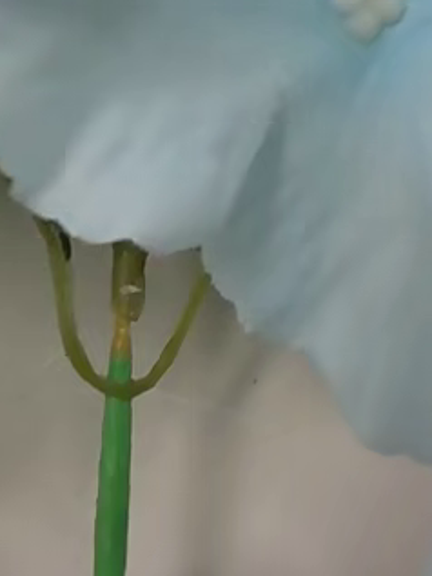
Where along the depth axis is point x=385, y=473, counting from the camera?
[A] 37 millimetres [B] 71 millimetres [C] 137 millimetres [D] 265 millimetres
[C]
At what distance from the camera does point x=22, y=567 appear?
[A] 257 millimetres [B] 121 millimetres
[B]
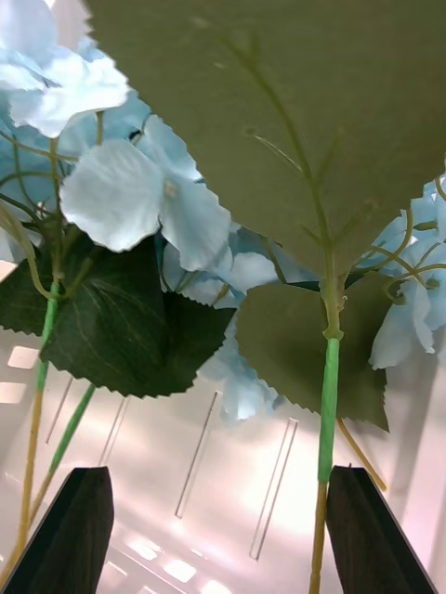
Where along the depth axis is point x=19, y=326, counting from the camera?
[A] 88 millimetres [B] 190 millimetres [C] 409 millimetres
[B]
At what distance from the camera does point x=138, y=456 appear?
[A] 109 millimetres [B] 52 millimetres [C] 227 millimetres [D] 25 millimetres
[C]
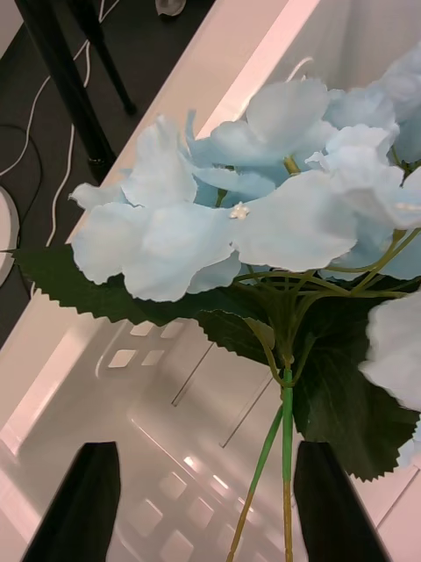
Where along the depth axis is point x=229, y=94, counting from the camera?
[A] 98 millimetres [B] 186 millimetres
[B]
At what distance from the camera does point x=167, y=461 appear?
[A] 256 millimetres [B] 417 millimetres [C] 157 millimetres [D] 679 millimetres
[A]
